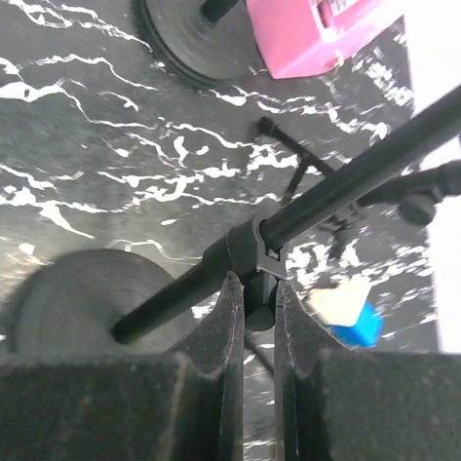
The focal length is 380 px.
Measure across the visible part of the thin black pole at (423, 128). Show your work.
Real size ≈ 1.1 cm
Edge pixels: (415, 116), (437, 148)
Size in pixels = √((437 - 415)² + (148 - 116)²) = 39 px
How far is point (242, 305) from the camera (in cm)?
11.6
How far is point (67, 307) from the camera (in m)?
0.226
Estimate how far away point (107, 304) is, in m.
0.240
